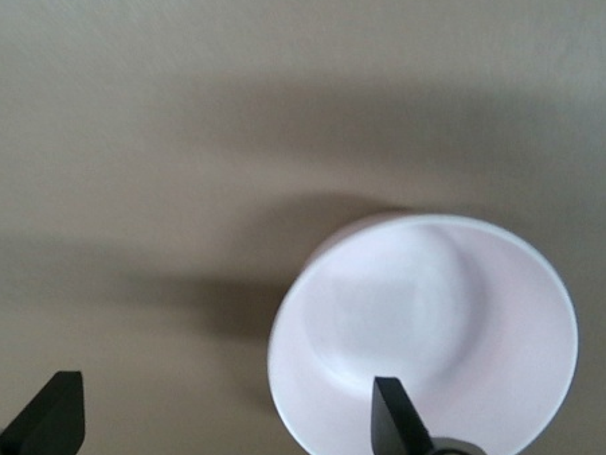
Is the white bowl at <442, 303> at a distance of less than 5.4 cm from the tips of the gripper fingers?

Nope.

